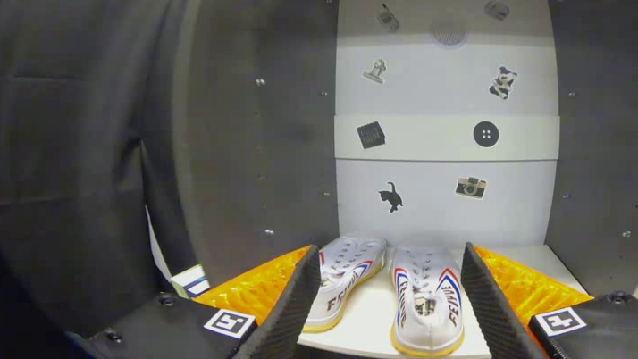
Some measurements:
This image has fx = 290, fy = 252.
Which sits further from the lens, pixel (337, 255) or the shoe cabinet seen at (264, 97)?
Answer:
pixel (337, 255)
